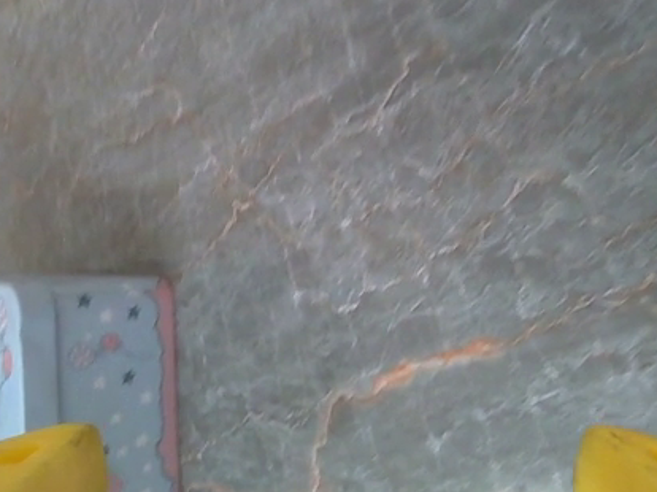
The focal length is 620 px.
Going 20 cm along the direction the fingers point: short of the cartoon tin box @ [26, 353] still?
Nope

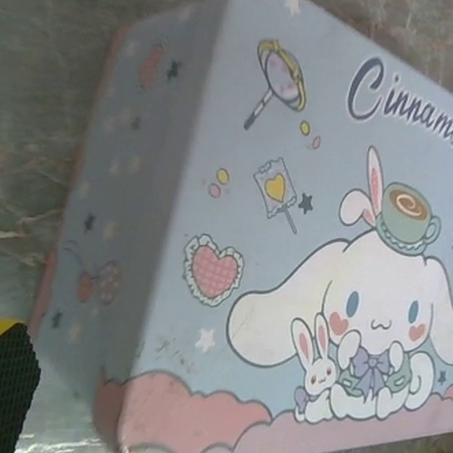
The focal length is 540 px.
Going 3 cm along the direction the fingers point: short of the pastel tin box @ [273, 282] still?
Yep

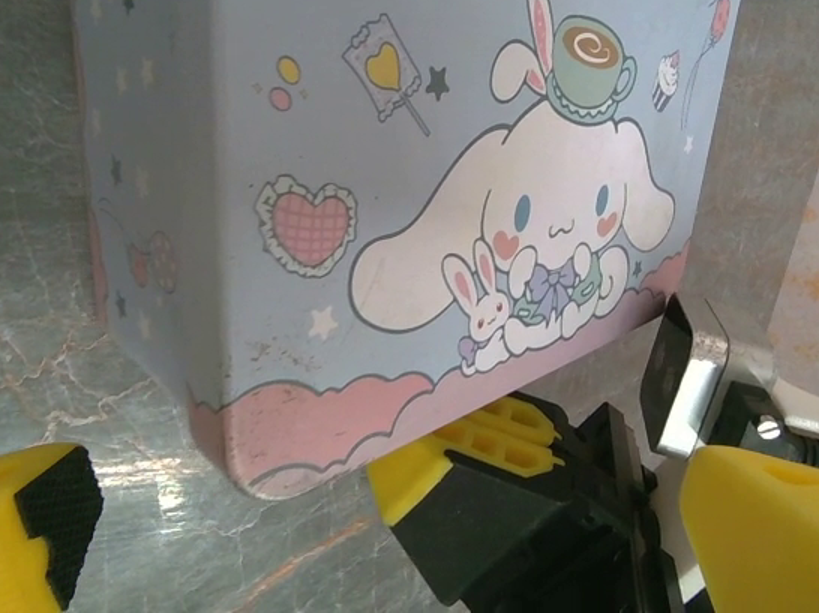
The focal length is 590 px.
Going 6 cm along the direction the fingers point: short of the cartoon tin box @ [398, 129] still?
Nope

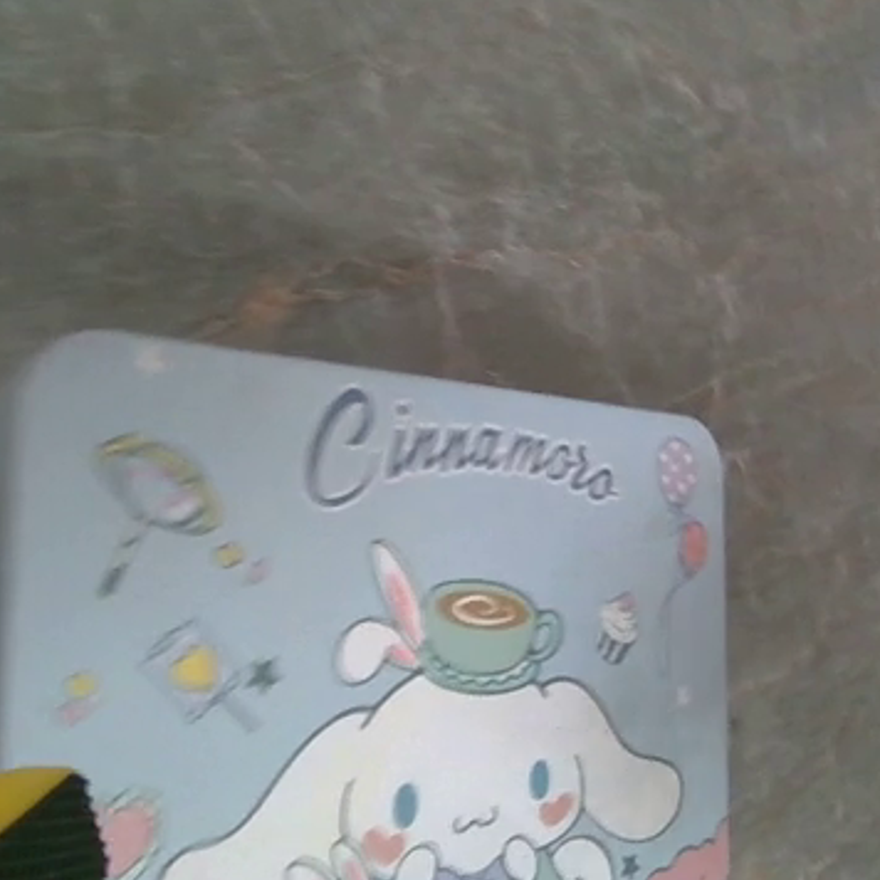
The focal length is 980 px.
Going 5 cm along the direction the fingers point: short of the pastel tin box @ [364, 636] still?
Yep

